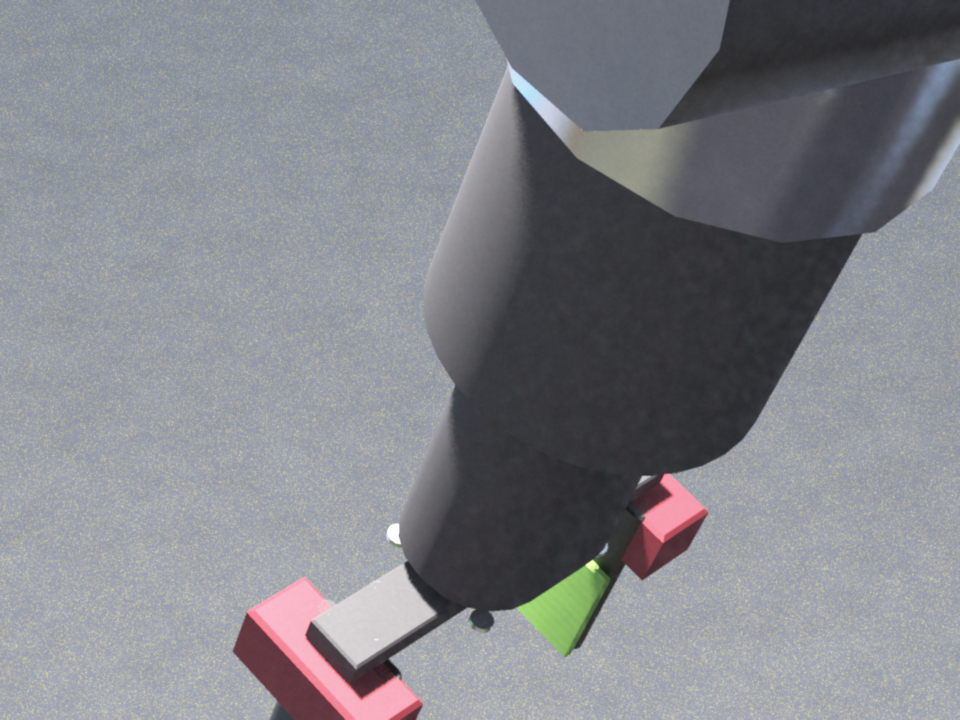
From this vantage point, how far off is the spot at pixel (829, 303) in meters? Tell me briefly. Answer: The camera is 2.90 m from the spot at pixel (829, 303).
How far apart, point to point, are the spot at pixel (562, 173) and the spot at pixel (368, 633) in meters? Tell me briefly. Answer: Around 0.12 m.
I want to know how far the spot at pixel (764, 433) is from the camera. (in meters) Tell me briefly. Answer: 2.67 m, roughly.
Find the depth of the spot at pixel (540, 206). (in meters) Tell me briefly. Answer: Somewhere near 0.40 m.
